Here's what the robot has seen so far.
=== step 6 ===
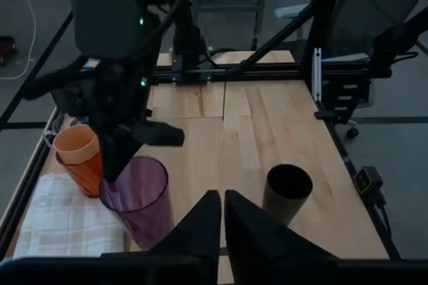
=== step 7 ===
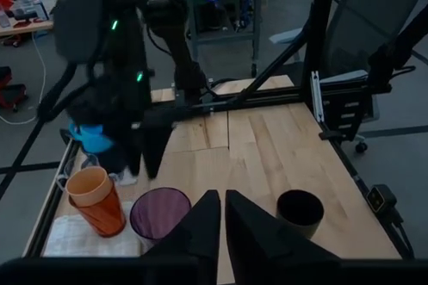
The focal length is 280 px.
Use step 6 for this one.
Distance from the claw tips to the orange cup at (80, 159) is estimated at 17.3 in.
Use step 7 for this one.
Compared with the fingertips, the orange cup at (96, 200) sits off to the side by 7.9 in to the left.
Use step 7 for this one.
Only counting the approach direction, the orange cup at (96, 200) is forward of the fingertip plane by 13.8 in.
